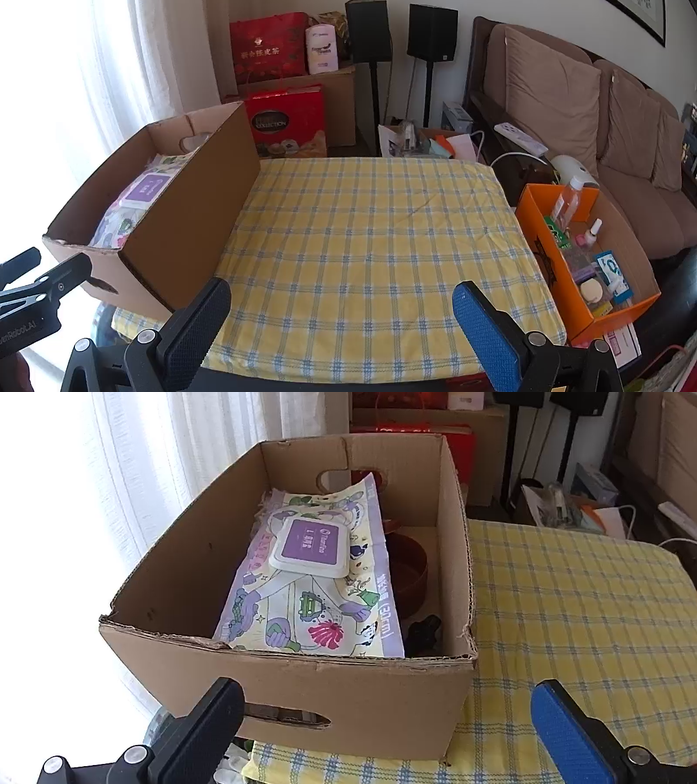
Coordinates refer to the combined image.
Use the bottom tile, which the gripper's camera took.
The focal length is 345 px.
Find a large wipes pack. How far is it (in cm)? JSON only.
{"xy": [312, 581], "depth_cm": 28.1}
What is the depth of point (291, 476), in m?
0.45
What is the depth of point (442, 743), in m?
0.21
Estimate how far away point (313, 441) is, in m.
0.42
